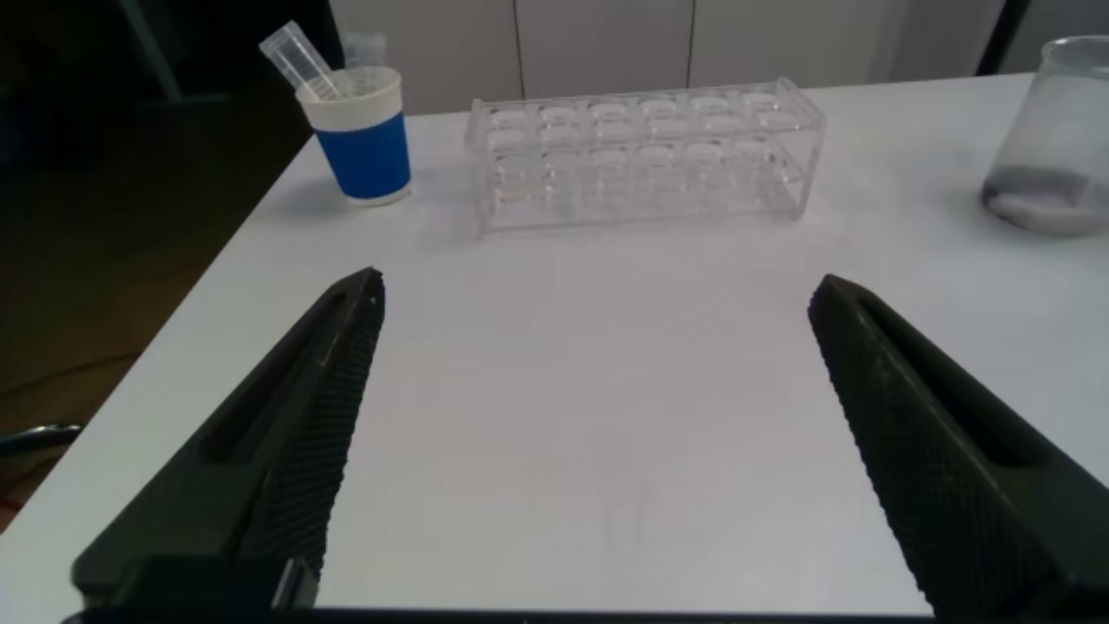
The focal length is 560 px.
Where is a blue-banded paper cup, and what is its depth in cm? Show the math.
Position in the image: (356, 122)
Endpoints: (351, 97), (379, 203)
Size in pixels = √((379 - 351)² + (203 - 97)²) = 110 px
True size ≈ 8.6 cm
Distance = focal length · true size / size in pixels = 560 · 8.6 / 110 = 43.8 cm
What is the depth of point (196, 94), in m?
2.995
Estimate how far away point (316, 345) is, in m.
0.093
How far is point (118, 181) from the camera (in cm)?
233.4
